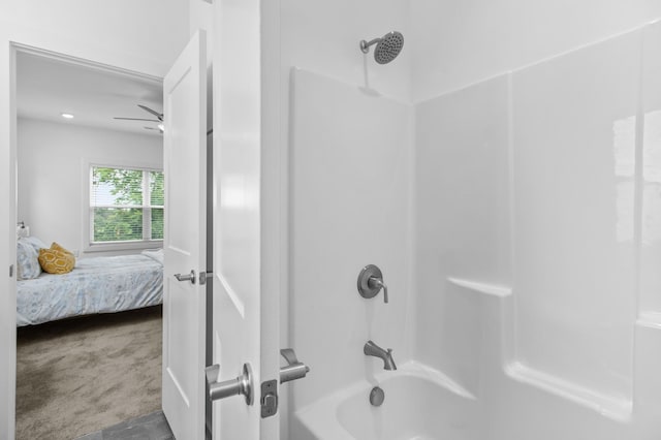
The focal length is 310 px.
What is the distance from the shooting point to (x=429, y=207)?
4.94ft

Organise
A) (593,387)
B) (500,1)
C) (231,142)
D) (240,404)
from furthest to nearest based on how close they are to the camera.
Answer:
(500,1) > (593,387) > (231,142) > (240,404)

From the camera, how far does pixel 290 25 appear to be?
1240 mm

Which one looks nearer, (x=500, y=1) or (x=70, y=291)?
(x=500, y=1)

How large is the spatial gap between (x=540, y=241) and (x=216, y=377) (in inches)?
45.3

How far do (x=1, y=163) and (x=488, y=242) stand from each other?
2.23 meters

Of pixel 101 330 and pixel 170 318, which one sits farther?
pixel 101 330

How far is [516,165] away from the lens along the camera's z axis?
1209mm

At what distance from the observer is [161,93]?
3.38m

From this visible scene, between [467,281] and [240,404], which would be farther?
[467,281]

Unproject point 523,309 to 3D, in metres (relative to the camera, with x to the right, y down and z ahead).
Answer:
(0.73, 0.34, 1.18)

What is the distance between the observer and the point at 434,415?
1370mm

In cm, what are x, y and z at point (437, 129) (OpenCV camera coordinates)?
(50, -43, 147)

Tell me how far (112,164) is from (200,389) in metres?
5.06

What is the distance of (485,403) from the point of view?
123cm

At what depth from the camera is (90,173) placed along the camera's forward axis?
4906 millimetres

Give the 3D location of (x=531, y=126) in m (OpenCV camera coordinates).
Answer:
(0.75, -0.35, 1.17)

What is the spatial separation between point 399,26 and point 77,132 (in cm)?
535

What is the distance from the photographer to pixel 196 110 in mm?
1408

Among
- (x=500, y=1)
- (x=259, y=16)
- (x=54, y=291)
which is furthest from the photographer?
(x=54, y=291)

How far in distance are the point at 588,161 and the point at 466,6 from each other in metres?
0.87

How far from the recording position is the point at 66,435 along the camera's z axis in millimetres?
1767

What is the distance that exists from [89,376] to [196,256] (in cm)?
192
